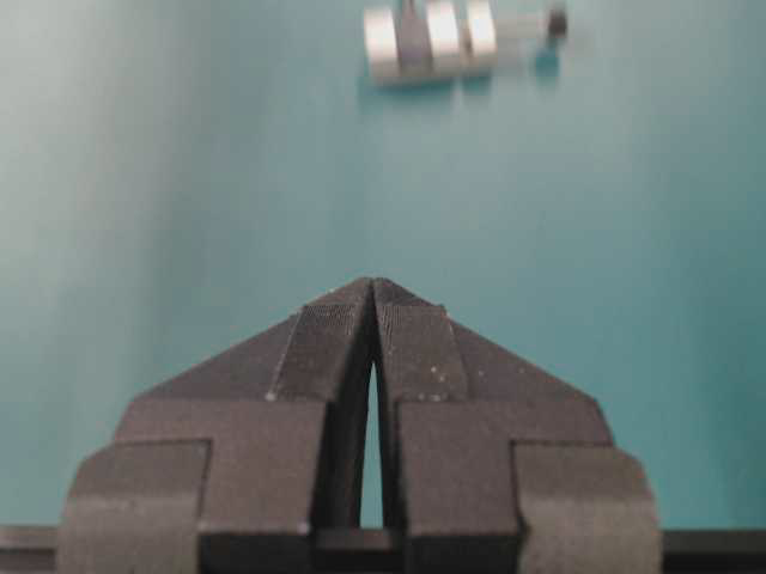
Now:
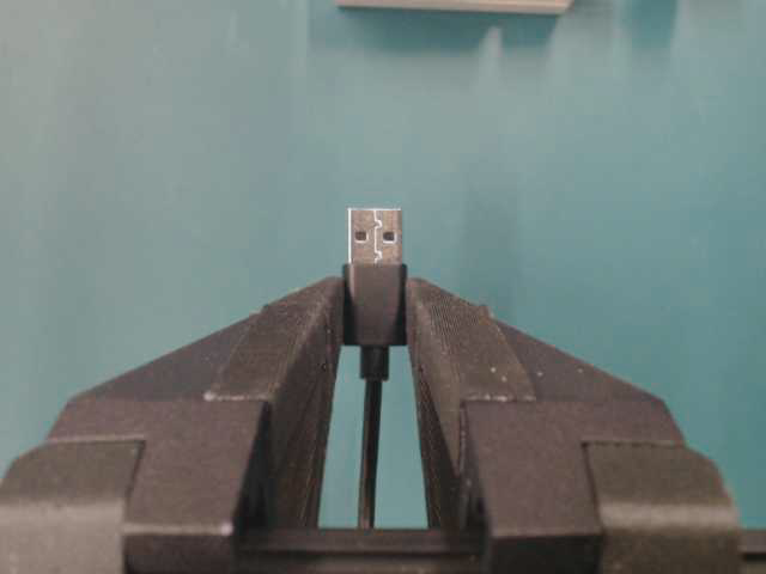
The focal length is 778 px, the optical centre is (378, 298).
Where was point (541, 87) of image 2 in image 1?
[489, 108]
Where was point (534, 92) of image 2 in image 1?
[485, 111]
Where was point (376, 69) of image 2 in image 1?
[396, 114]
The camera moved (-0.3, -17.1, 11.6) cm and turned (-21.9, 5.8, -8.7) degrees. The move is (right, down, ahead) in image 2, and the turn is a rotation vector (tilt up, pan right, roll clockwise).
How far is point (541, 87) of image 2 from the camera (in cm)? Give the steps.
Same point in image 1: (489, 108)
Lens distortion: small
With the camera's turn undone = (489, 108) rotated by (21.9, -5.8, 8.7) degrees = (480, -235)
Parallax in y = -235 - 87 = -322 px
Pixels from centre = -235 - 298 = -533 px
Depth = (focal length × move down - pixels from centre × move ahead) / parallax = (778 × (-17.1) - (-533) × 11.6) / (-322) = (-13303.8 - (-6182.8)) / (-322) = -7121 / (-322) = 22.1 cm
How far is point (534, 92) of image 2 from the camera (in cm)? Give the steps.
Same point in image 1: (485, 111)
Lens distortion: small
With the camera's turn undone = (485, 111) rotated by (21.9, -5.8, 8.7) degrees = (474, -232)
Parallax in y = -232 - 92 = -324 px
Pixels from centre = -232 - 298 = -530 px
Depth = (focal length × move down - pixels from centre × move ahead) / parallax = (778 × (-17.1) - (-530) × 11.6) / (-324) = (-13303.8 - (-6148)) / (-324) = -7155.8 / (-324) = 22.1 cm
